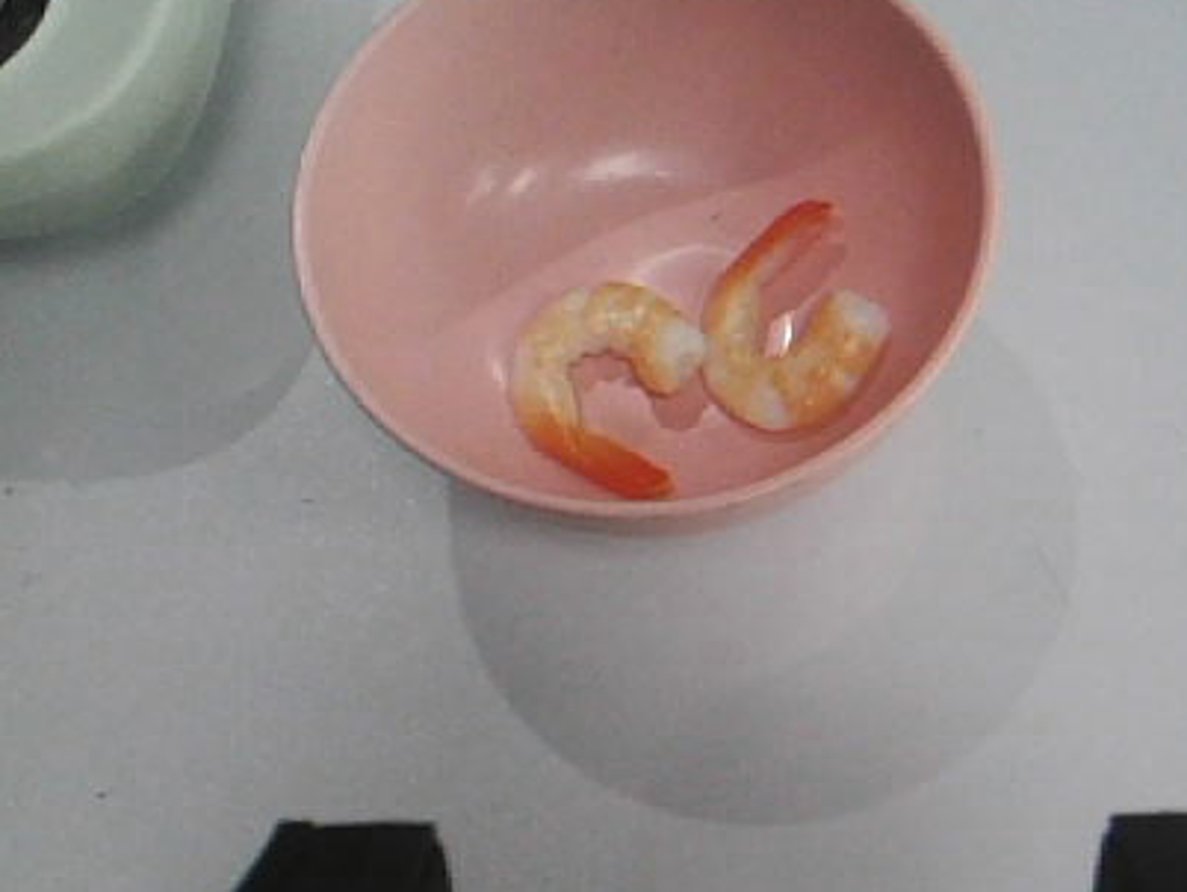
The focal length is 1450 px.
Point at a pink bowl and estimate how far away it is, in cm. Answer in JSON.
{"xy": [609, 95], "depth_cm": 32.5}
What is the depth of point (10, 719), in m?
0.31
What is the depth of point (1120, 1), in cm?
36.4
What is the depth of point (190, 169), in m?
0.35
